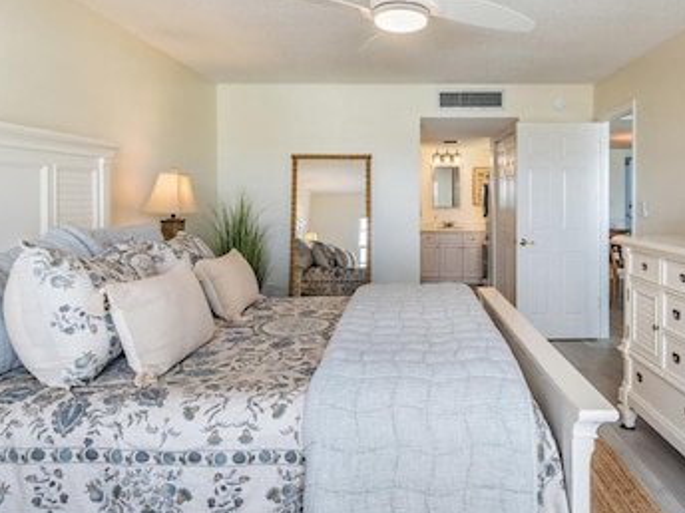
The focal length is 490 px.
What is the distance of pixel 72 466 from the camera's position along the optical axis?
1.58 m

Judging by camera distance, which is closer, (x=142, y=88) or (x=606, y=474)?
(x=606, y=474)

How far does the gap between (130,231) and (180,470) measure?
1633 millimetres

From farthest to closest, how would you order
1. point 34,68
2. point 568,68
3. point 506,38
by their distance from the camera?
point 568,68, point 506,38, point 34,68

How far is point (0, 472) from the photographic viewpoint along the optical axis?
63.2 inches

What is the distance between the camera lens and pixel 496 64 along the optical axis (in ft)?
12.5

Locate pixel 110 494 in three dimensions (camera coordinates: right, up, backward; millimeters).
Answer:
(-633, -653, -1587)

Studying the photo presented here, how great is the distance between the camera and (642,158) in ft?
11.6

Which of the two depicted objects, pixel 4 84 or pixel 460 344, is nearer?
pixel 460 344

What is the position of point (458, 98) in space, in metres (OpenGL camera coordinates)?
(1.18, 1.59, -4.56)

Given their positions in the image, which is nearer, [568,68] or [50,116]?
[50,116]

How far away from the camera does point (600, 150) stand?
4.33 meters

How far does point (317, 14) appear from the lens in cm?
285

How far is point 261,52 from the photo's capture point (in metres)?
3.71

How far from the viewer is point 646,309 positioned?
8.44 ft

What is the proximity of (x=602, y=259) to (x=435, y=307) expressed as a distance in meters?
2.96

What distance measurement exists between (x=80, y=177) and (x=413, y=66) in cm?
257

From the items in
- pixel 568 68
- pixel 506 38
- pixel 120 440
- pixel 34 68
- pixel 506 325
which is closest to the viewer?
pixel 120 440

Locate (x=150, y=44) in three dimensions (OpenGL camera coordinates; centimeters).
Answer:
(-138, 159, -364)

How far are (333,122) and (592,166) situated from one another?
2.57 metres

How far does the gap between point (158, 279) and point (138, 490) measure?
722 millimetres

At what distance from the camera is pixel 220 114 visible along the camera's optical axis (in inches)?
194

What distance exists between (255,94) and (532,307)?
3422mm
